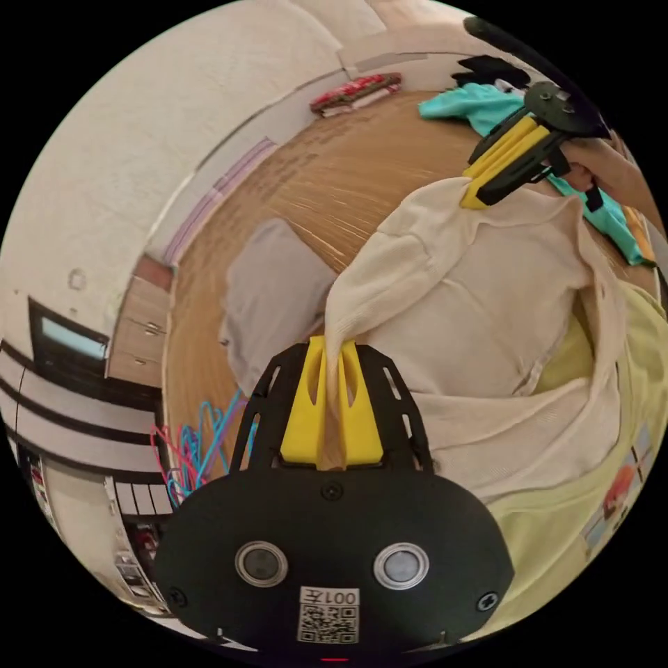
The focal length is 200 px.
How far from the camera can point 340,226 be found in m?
0.33

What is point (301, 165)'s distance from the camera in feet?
1.93

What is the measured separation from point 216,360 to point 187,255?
124.5 centimetres

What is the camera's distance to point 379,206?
0.984ft

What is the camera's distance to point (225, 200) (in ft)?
3.51

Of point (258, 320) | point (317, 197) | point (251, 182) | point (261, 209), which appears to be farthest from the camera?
point (251, 182)

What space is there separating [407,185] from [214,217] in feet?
4.37

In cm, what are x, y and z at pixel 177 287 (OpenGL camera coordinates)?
(-100.0, 32.4, -96.5)

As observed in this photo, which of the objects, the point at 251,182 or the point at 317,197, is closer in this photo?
the point at 317,197

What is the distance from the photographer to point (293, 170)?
1.977 ft

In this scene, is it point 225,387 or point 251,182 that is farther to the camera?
point 251,182

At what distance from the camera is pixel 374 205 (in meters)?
0.31

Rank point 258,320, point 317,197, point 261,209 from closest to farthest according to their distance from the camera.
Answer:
point 258,320
point 317,197
point 261,209

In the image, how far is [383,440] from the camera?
0.217 feet

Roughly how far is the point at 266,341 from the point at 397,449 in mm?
254

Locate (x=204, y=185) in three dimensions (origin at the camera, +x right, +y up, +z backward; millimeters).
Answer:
(-948, 1095, -940)

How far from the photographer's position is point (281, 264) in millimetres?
309

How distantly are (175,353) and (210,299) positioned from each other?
0.30m

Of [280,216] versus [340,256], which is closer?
[340,256]

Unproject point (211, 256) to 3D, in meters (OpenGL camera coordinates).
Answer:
(-0.546, 0.361, -0.710)

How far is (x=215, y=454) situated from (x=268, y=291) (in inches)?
13.39

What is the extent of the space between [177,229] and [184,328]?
3.485 ft

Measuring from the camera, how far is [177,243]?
3.620ft
